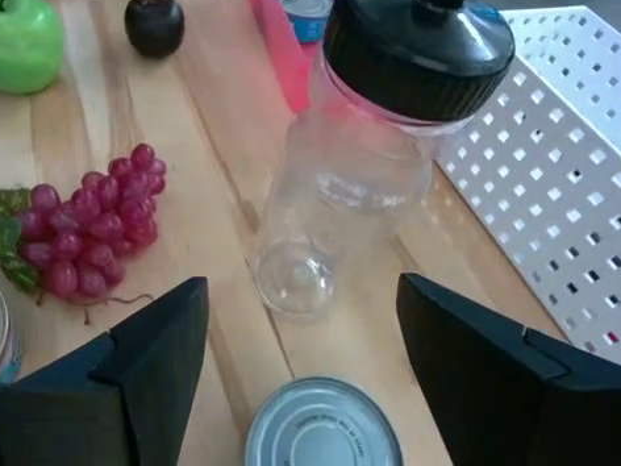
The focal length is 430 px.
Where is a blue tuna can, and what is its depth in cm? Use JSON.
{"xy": [322, 420], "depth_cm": 23.1}
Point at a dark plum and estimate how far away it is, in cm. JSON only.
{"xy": [154, 24], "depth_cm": 39.3}
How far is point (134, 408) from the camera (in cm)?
6.2
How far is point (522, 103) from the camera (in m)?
0.318
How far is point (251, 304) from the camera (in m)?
0.299
